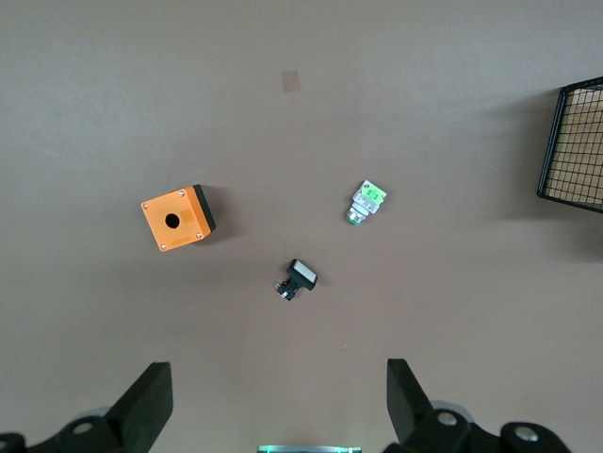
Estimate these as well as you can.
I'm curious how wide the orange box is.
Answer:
My estimate is 3.5in.
